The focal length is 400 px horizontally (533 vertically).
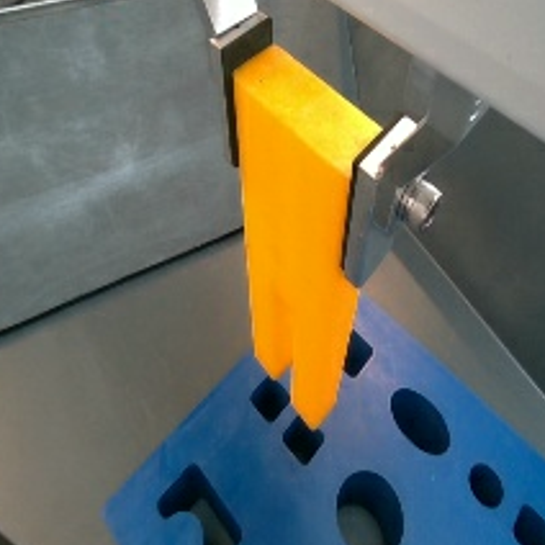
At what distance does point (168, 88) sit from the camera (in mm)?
421

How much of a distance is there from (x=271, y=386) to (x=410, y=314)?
168 mm

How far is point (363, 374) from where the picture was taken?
0.30m

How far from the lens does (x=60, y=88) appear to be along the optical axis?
0.39 metres

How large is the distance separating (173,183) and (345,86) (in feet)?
0.77

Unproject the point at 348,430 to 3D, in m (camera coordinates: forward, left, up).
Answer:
(0.281, -0.054, -0.084)

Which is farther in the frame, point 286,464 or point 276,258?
point 286,464

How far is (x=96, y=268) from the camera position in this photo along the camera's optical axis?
39.5 centimetres

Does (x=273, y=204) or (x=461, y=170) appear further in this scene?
(x=461, y=170)

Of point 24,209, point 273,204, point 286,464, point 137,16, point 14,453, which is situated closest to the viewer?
point 273,204

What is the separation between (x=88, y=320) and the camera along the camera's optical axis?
38.4 cm

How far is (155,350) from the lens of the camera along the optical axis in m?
0.37

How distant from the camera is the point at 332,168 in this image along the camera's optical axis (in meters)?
0.12

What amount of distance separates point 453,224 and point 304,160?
0.33m

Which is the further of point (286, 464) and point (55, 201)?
point (55, 201)

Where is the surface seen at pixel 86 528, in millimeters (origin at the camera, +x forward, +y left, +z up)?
(292, 135, -139)

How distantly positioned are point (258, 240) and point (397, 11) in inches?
4.32

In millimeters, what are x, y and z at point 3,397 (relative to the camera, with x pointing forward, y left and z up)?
(342, 227, -79)

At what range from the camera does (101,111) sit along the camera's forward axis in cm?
40.0

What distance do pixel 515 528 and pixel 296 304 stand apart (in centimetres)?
22.0

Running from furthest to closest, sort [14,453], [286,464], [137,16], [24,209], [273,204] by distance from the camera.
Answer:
1. [137,16]
2. [24,209]
3. [14,453]
4. [286,464]
5. [273,204]

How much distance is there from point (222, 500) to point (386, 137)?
21.0cm

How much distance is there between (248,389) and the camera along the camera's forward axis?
29.6 centimetres
